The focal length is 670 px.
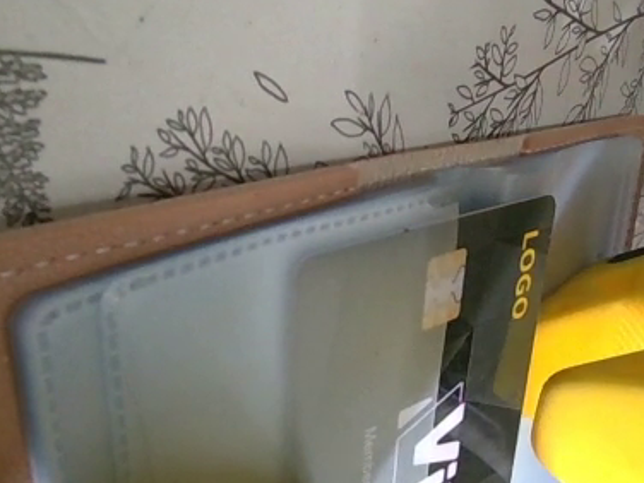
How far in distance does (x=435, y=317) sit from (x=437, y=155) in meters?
0.03

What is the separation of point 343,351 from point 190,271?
0.03 meters

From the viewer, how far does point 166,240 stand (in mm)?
68

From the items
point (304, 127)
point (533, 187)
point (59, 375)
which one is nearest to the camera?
point (59, 375)

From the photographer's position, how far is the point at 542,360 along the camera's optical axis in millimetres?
124

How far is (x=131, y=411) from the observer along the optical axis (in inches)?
2.63

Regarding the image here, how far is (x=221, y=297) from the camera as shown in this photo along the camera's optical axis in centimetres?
7.2

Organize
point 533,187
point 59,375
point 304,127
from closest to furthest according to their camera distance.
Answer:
point 59,375, point 304,127, point 533,187

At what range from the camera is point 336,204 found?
83mm

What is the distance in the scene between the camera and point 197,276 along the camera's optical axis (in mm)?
70

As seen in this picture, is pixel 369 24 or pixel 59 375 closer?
pixel 59 375

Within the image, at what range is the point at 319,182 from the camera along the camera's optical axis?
0.08m

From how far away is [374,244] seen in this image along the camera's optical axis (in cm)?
8.8

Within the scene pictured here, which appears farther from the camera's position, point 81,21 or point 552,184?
point 552,184

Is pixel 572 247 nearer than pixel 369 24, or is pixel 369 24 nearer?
pixel 369 24

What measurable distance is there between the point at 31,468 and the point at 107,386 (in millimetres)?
10

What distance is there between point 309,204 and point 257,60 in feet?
0.06

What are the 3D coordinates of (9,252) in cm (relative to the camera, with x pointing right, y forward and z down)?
(-2.7, 5.7, 0.1)

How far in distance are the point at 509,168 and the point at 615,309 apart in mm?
36

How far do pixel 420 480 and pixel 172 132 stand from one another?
70mm

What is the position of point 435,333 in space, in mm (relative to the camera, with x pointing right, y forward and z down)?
(17, 100, 14)

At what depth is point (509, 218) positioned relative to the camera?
4.30 inches

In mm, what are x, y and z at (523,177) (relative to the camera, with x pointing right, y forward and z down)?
(33, 111, -10)
